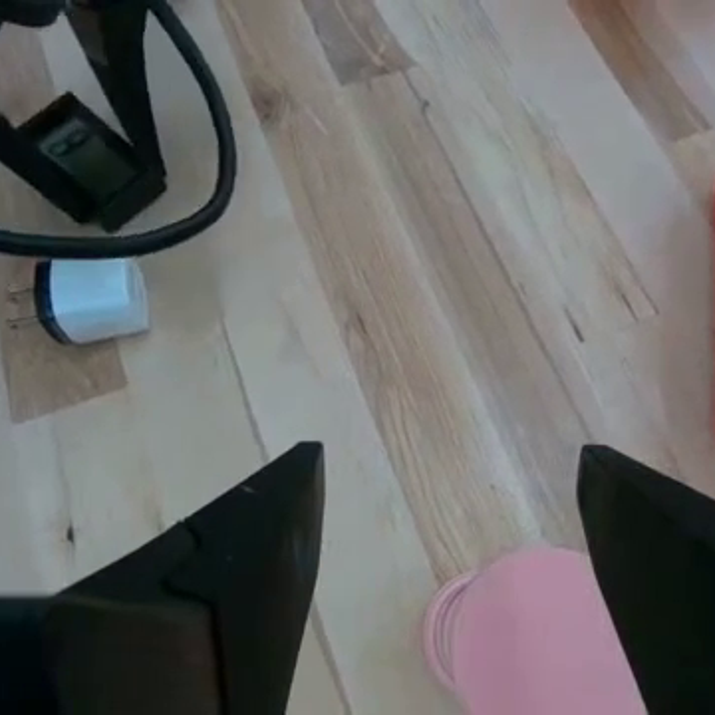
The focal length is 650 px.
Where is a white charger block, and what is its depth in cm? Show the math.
Pixel: (88, 290)
Edges: (90, 261), (92, 343)
Apparent size = sqrt((92 - 90)**2 + (343 - 261)**2) = 82 px
Real size ~ 3.2 cm
Distance from the camera = focal length * real size / apparent size = 650 * 3.2 / 82 = 25.4 cm
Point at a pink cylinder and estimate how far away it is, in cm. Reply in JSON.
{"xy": [525, 656], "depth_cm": 13.7}
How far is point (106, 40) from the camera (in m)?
0.244
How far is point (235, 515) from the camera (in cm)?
7.7
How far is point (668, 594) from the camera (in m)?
0.078
